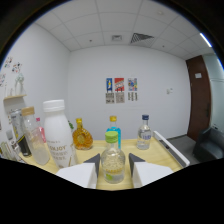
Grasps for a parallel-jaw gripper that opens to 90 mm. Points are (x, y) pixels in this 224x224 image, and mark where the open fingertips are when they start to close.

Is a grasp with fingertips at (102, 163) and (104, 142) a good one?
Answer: Yes

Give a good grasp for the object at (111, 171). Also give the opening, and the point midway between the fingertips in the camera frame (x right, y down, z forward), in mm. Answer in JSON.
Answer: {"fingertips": [[95, 150], [129, 151]], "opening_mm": 51, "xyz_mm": [0, 58, 121]}

